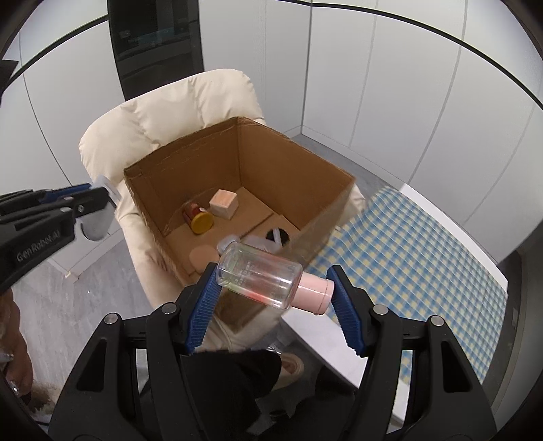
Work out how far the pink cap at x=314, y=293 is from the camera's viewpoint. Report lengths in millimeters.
94 millimetres
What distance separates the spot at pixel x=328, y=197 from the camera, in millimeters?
364 millimetres
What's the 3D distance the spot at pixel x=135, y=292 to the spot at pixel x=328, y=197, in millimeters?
915 millimetres
